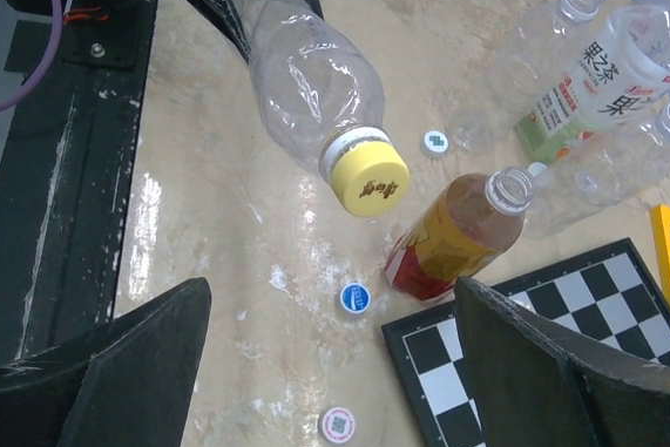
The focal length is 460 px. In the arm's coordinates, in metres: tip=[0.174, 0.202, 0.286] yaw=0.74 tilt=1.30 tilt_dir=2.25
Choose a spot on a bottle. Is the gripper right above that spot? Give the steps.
Bottle: at (319, 90)
Going straight down, the gripper lands at: (264, 382)
Gap right in the image ≈ -0.003 m
Gap up in the image ≈ 0.090 m
Image right, in the arm's axes = (cos(yaw), sin(yaw)) = (cos(0.74), sin(0.74)) = (0.738, 0.674)
Image up, in the arm's axes = (-sin(yaw), cos(yaw)) = (-0.674, 0.738)
Move = gap right × image right + gap up × image up = -0.003 × (0.738, 0.674) + 0.090 × (-0.674, 0.738) = (-0.063, 0.064) m
Goal = tip + move = (0.174, 0.202) + (-0.063, 0.064) = (0.111, 0.266) m
Distance to move = √((-0.063)² + 0.064²) = 0.090 m
Lined up (within 0.02 m)? 0.090 ≥ 0.02, so no
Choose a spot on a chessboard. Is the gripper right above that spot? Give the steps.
Chessboard: at (601, 293)
Going straight down, the gripper lands at: (264, 382)
Gap right in the image ≈ 0.340 m
Gap up in the image ≈ 0.095 m
Image right, in the arm's axes = (cos(yaw), sin(yaw)) = (cos(0.74), sin(0.74)) = (0.738, 0.674)
Image up, in the arm's axes = (-sin(yaw), cos(yaw)) = (-0.674, 0.738)
Move = gap right × image right + gap up × image up = 0.340 × (0.738, 0.674) + 0.095 × (-0.674, 0.738) = (0.187, 0.299) m
Goal = tip + move = (0.174, 0.202) + (0.187, 0.299) = (0.361, 0.501) m
Distance to move = √(0.187² + 0.299²) = 0.353 m
Lined up (within 0.02 m)? 0.353 ≥ 0.02, so no
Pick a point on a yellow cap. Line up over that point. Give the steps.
Yellow cap: at (371, 174)
Going straight down, the gripper lands at: (264, 382)
Gap right in the image ≈ 0.016 m
Gap up in the image ≈ 0.047 m
Image right, in the arm's axes = (cos(yaw), sin(yaw)) = (cos(0.74), sin(0.74)) = (0.738, 0.674)
Image up, in the arm's axes = (-sin(yaw), cos(yaw)) = (-0.674, 0.738)
Move = gap right × image right + gap up × image up = 0.016 × (0.738, 0.674) + 0.047 × (-0.674, 0.738) = (-0.020, 0.045) m
Goal = tip + move = (0.174, 0.202) + (-0.020, 0.045) = (0.154, 0.247) m
Distance to move = √((-0.020)² + 0.045²) = 0.049 m
Already lined up (within 0.02 m)? 0.049 ≥ 0.02, so no
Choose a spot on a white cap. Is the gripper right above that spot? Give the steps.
White cap: at (338, 420)
Going straight down, the gripper lands at: (264, 382)
Gap right in the image ≈ 0.064 m
Gap up in the image ≈ -0.030 m
Image right, in the arm's axes = (cos(yaw), sin(yaw)) = (cos(0.74), sin(0.74)) = (0.738, 0.674)
Image up, in the arm's axes = (-sin(yaw), cos(yaw)) = (-0.674, 0.738)
Move = gap right × image right + gap up × image up = 0.064 × (0.738, 0.674) + (-0.030) × (-0.674, 0.738) = (0.067, 0.021) m
Goal = tip + move = (0.174, 0.202) + (0.067, 0.021) = (0.241, 0.223) m
Distance to move = √(0.067² + 0.021²) = 0.070 m
Lined up (within 0.02 m)? 0.070 ≥ 0.02, so no
